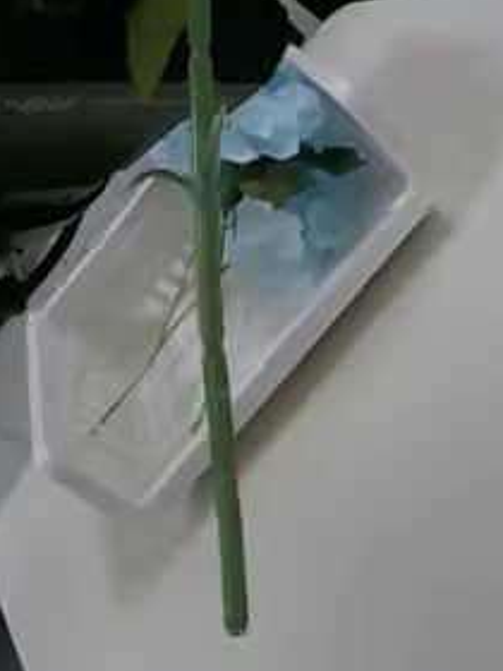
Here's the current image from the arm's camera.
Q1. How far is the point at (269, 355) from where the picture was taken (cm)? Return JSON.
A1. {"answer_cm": 71.4}

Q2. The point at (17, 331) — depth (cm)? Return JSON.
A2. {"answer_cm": 249.7}

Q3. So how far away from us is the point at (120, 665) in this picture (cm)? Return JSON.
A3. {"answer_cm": 73.5}

